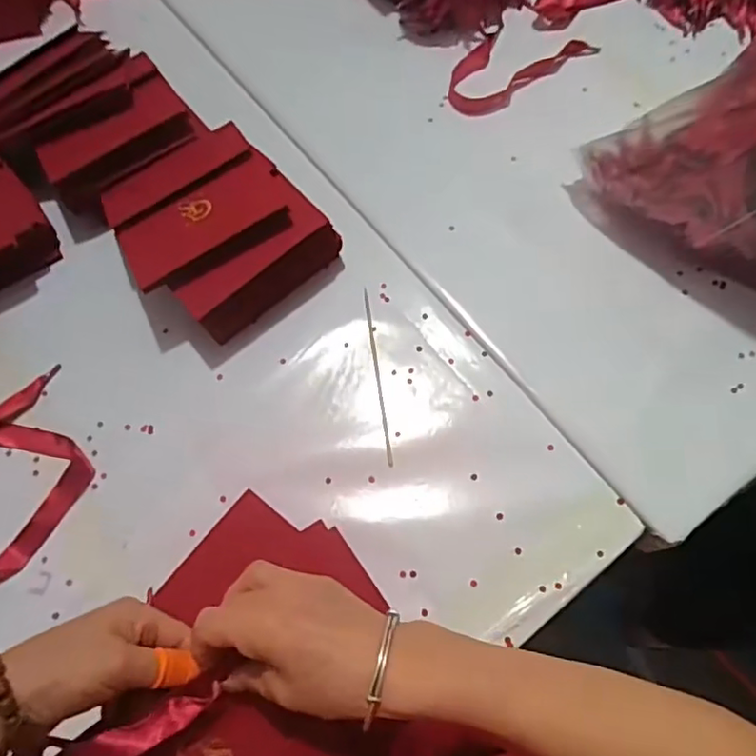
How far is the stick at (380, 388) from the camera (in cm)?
52.4
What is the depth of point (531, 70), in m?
0.63
